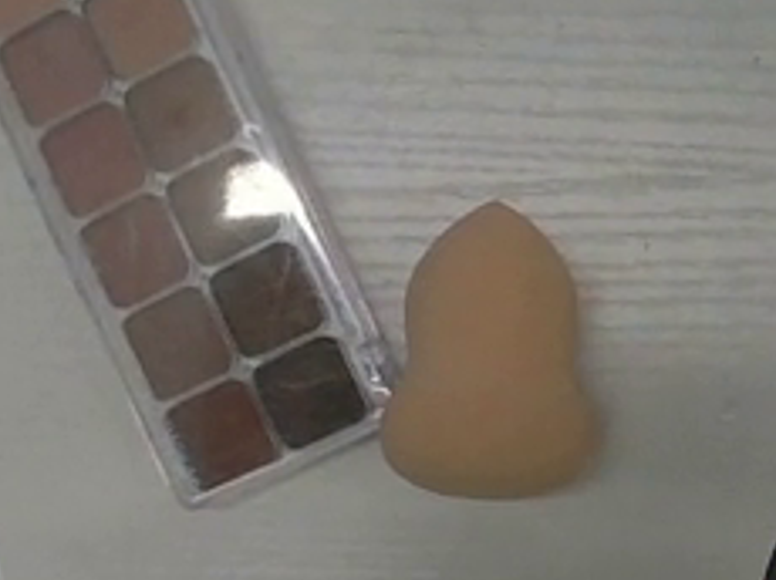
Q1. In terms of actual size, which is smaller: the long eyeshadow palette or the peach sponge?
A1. The peach sponge

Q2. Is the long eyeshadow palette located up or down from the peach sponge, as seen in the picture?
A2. Up

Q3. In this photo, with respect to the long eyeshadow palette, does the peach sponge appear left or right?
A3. Right

